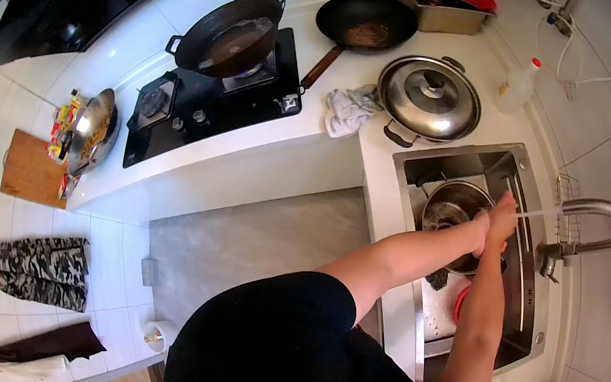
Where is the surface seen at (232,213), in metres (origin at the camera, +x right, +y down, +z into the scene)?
(-0.454, 0.136, 1.481)

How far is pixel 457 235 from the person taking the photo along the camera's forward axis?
36.8cm

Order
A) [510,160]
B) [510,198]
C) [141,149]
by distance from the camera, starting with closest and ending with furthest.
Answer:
1. [510,198]
2. [510,160]
3. [141,149]

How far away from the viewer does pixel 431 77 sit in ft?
1.60

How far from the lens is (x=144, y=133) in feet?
2.96

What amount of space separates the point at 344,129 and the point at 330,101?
88mm

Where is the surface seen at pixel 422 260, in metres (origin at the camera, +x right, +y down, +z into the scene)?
(0.182, 0.105, 0.341)

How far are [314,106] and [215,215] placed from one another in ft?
3.51

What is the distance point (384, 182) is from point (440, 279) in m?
0.37

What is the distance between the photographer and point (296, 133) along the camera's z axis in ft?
2.05

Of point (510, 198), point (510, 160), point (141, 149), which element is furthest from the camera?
point (141, 149)

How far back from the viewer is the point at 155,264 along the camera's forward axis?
1.51 meters

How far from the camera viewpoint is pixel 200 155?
65.6cm

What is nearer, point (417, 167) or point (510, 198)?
point (510, 198)

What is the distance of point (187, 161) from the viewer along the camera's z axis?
66.7cm

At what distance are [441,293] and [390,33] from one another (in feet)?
2.84

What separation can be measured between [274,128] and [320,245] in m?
0.83

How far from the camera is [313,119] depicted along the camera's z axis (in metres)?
0.65

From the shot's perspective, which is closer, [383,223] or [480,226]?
[480,226]

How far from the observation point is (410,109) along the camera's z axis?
563 millimetres

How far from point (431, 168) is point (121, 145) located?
1176 millimetres

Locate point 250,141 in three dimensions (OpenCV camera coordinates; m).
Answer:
(-0.146, -0.133, 0.634)
